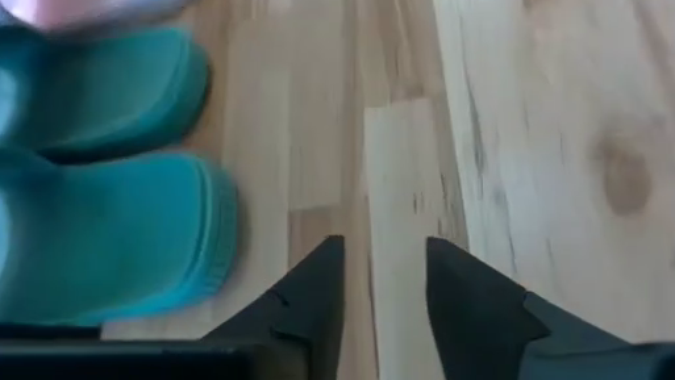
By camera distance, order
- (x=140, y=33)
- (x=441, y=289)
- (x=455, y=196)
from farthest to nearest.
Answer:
(x=140, y=33)
(x=455, y=196)
(x=441, y=289)

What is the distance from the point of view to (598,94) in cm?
18.1

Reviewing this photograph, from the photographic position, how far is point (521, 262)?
17.0 centimetres

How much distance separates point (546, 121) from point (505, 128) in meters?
0.017

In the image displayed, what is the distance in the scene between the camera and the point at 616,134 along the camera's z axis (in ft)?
0.567

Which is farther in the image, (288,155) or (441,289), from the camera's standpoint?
(288,155)

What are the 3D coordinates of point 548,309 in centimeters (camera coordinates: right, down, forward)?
(3.4, 1.9, 6.7)

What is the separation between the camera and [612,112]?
17.7cm

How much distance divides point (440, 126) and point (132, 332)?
19.4 centimetres

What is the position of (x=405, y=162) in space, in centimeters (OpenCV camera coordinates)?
(3.3, -1.3, 20.5)

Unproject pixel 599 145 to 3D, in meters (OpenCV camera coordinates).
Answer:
(0.110, -0.019, 0.174)

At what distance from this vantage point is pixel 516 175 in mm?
183

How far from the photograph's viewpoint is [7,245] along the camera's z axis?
22.3 cm

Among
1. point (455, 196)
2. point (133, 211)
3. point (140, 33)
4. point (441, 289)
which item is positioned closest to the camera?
point (441, 289)

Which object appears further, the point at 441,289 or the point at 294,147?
the point at 294,147

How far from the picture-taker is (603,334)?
6.0 cm

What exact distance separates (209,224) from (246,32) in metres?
0.144

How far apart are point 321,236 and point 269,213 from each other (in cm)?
3.4

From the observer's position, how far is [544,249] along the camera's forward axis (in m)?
0.169

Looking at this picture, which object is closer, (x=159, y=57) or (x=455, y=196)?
(x=455, y=196)

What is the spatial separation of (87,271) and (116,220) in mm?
30

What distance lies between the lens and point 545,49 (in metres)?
0.198

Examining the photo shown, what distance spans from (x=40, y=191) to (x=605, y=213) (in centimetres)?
28.7
